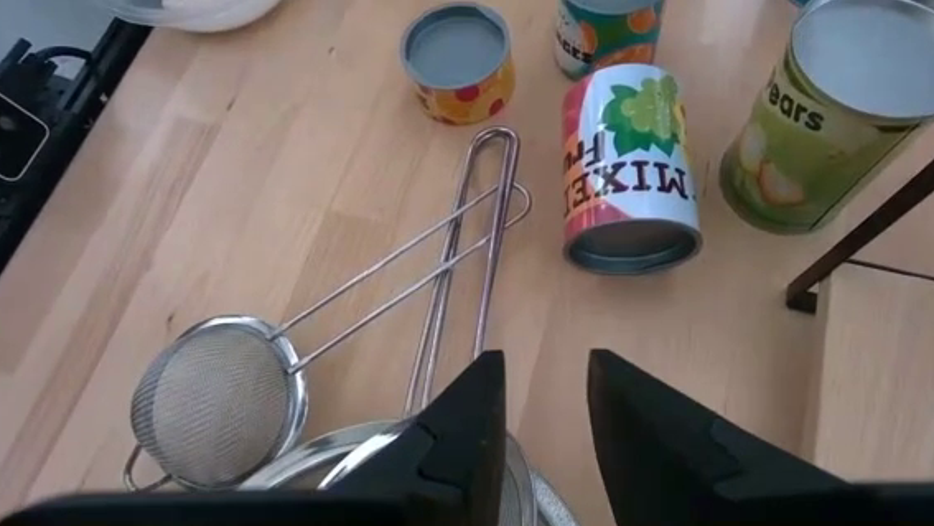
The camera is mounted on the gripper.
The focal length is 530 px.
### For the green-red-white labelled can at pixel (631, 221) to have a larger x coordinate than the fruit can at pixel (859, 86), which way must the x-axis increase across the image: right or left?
Left

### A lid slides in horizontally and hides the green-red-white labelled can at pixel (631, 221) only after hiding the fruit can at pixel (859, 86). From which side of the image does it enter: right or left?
Right

